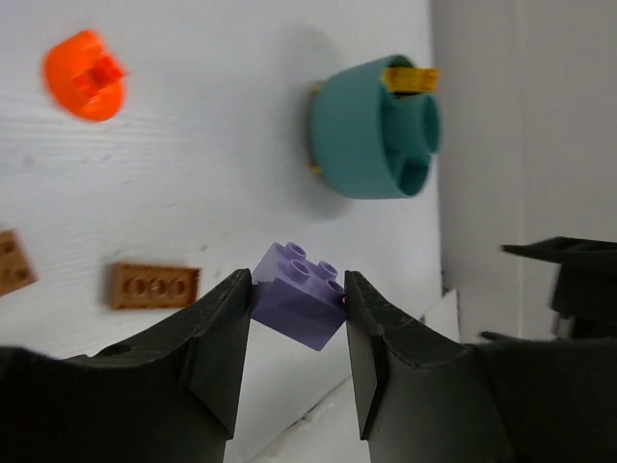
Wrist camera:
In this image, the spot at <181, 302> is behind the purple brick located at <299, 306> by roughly 14.7 cm.
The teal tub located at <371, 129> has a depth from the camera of 35.0 cm.
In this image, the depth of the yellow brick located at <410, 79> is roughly 39.5 cm.
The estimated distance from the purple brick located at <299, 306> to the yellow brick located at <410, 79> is 33.9 cm.
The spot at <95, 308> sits 24.2 cm from the camera.
